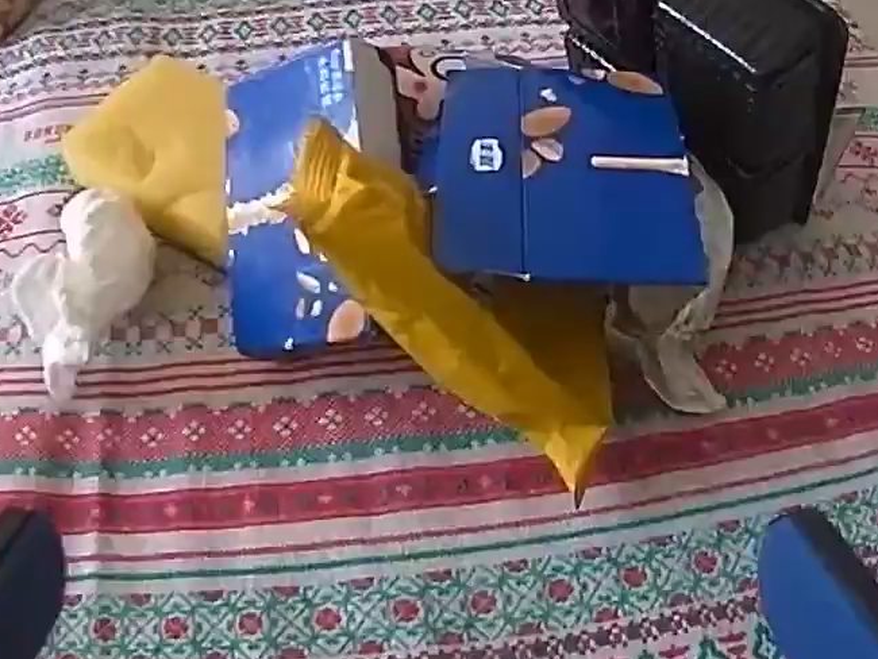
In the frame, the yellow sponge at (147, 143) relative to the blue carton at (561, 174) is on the left.
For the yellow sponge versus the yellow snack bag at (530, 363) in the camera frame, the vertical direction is up.
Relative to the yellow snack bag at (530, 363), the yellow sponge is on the left in the image.
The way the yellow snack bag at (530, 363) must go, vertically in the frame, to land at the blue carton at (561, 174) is up.
